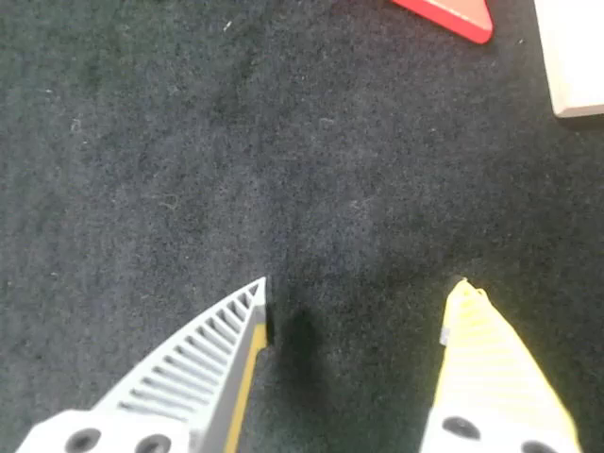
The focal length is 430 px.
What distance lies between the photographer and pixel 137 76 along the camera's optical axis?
0.153m

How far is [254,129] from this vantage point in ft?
0.479

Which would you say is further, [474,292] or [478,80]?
[478,80]

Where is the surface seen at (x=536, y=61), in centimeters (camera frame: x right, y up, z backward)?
(7.8, 5.1, -13.7)

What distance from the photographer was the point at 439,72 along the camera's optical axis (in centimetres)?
14.1

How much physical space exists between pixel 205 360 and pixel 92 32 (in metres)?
0.130

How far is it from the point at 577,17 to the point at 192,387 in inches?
5.93

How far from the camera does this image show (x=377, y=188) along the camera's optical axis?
139 mm

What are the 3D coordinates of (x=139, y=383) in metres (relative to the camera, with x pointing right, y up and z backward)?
(-0.030, -0.032, -0.086)

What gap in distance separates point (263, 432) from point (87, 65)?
141mm

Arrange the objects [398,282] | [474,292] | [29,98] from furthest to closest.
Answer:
[29,98] → [398,282] → [474,292]

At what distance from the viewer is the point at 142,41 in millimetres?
155

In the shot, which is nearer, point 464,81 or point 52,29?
point 464,81

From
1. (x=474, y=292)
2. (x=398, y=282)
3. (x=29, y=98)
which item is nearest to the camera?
(x=474, y=292)

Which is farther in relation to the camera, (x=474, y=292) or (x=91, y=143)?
(x=91, y=143)

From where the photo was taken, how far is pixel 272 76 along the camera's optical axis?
14.7 cm

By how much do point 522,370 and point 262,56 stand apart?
12.1 cm

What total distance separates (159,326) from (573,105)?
0.480 ft

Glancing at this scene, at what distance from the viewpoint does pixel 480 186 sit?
0.444 ft

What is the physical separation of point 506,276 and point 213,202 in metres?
0.096

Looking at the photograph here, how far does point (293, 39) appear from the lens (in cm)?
14.8

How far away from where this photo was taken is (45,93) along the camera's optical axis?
6.17 inches

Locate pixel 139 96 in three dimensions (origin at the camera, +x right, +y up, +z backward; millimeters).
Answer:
(-54, 44, -152)
